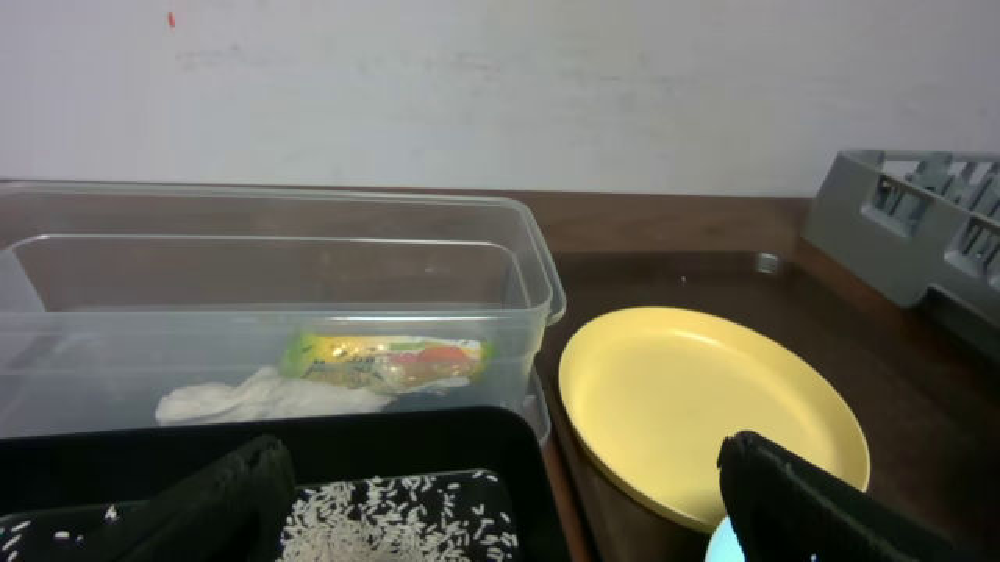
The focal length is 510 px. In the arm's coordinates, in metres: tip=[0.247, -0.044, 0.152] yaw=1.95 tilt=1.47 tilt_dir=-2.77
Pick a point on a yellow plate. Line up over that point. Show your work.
Yellow plate: at (675, 380)
Where the gripper would land: below the image
Gap right in the image ≈ 0.136 m
Gap up in the image ≈ 0.199 m
Image right, in the arm's axes = (cos(yaw), sin(yaw)) = (cos(1.95), sin(1.95)) = (-0.370, 0.929)
Image up, in the arm's axes = (-sin(yaw), cos(yaw)) = (-0.929, -0.370)
Move = gap right * image right + gap up * image up = 0.136 * (-0.370, 0.929) + 0.199 * (-0.929, -0.370) = (-0.235, 0.053) m
New position = tip + move = (0.247, -0.044) + (-0.235, 0.053) = (0.012, 0.009) m
Length of the move = sqrt((-0.235)^2 + 0.053^2) = 0.241 m
Already lined up (within 0.02 m)? 0.241 >= 0.02, so no
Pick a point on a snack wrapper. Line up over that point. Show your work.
Snack wrapper: at (383, 364)
Where the gripper would land: below the image
Gap right in the image ≈ -0.057 m
Gap up in the image ≈ 0.167 m
Image right, in the arm's axes = (cos(yaw), sin(yaw)) = (cos(1.95), sin(1.95)) = (-0.370, 0.929)
Image up, in the arm's axes = (-sin(yaw), cos(yaw)) = (-0.929, -0.370)
Move = gap right * image right + gap up * image up = -0.057 * (-0.370, 0.929) + 0.167 * (-0.929, -0.370) = (-0.134, -0.115) m
New position = tip + move = (0.247, -0.044) + (-0.134, -0.115) = (0.113, -0.159) m
Length of the move = sqrt((-0.134)^2 + (-0.115)^2) = 0.177 m
Already lined up (within 0.02 m)? 0.177 >= 0.02, so no
